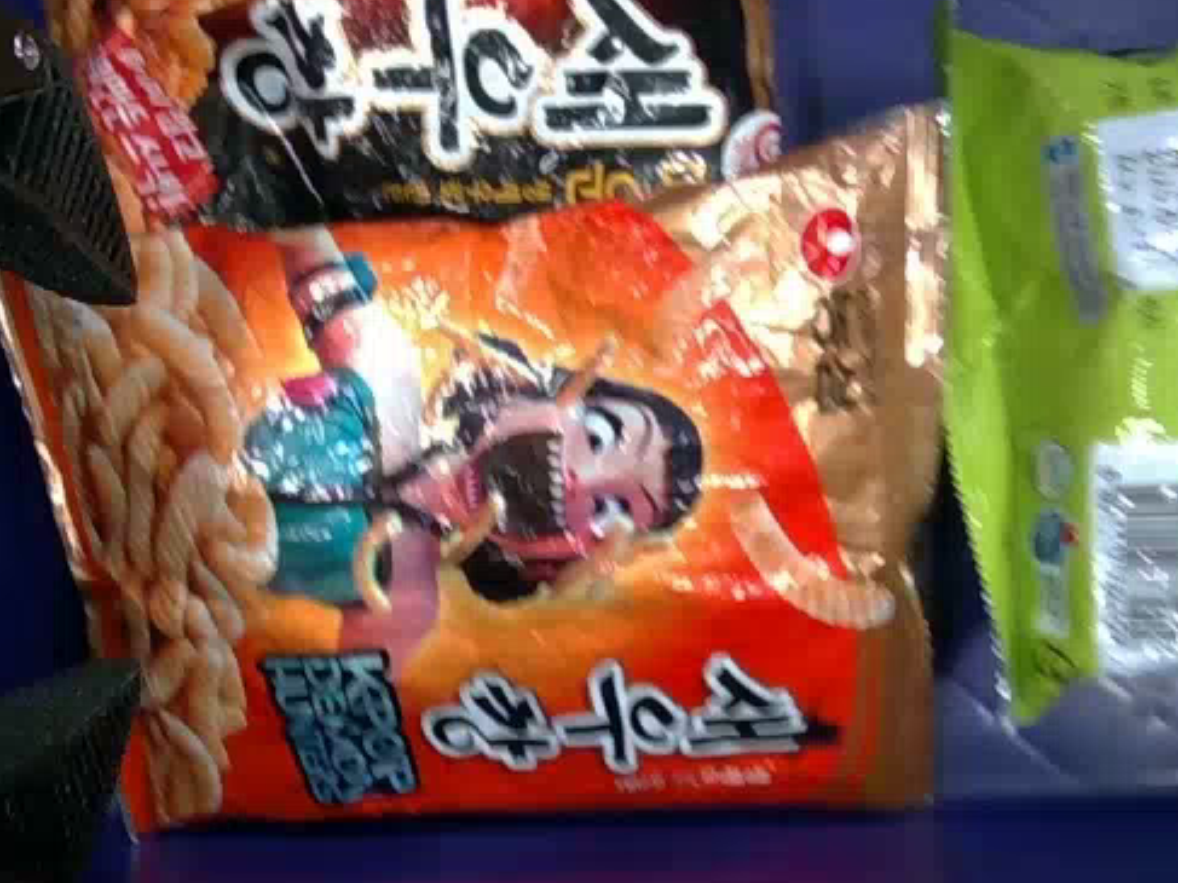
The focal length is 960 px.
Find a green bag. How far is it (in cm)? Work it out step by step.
Pixel: (1099, 388)
Edge pixels: (1098, 54), (1098, 678)
Size in the image = 678 − 54 = 624 px
Actual size ≈ 14.0 cm
Distance from the camera = focal length × actual size / size in the image = 960 × 14.0 / 624 = 21.5 cm
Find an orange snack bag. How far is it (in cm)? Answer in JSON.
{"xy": [528, 560], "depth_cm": 21.4}
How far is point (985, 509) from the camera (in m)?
0.221
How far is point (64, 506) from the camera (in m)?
0.243
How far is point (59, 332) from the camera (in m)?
0.228
